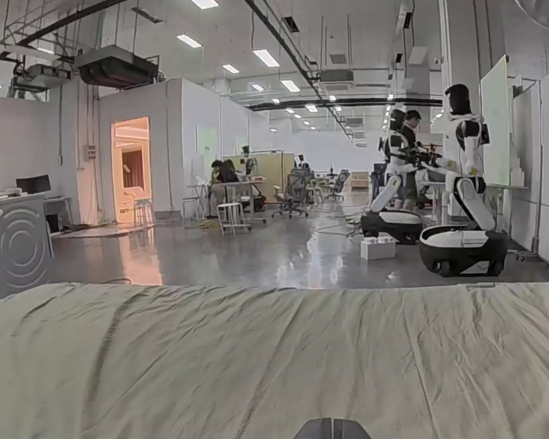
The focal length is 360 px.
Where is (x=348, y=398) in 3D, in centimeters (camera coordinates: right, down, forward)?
(10.3, 25.9, 47.0)

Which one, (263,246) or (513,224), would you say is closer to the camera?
(513,224)

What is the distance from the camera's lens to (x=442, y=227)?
284.1 centimetres

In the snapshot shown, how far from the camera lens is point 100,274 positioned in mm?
3763

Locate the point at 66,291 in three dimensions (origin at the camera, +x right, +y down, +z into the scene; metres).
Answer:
(-0.749, 0.226, 1.148)

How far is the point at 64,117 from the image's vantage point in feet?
23.073

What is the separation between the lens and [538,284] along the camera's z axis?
0.853 m

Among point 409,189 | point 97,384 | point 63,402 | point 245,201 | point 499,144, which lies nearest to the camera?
point 63,402

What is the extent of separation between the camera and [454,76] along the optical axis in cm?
525.7

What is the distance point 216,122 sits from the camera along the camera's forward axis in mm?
7874

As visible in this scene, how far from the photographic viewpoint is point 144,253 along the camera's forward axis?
15.169 feet

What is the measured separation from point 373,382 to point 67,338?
2.257 feet

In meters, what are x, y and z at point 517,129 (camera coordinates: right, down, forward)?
(2.673, -1.119, 3.372)

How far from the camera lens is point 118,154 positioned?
7.523 meters

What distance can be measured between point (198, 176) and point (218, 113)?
61.00 inches

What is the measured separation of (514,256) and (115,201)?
729.8 cm

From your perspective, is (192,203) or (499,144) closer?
(499,144)

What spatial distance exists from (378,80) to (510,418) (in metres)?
8.040

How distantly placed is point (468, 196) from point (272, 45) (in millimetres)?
6221

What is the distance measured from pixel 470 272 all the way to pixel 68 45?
8.340 metres

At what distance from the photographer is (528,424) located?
333mm

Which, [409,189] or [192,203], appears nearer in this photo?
[409,189]

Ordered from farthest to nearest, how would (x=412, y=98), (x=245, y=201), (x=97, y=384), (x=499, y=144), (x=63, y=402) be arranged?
(x=412, y=98) → (x=245, y=201) → (x=499, y=144) → (x=97, y=384) → (x=63, y=402)
